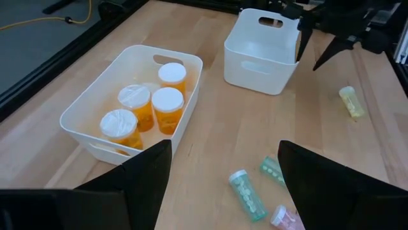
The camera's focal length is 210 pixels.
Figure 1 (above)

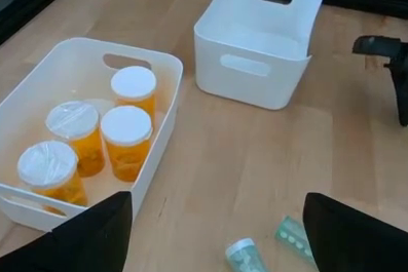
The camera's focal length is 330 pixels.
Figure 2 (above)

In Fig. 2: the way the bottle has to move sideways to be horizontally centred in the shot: right.
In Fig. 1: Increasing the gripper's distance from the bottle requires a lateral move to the right.
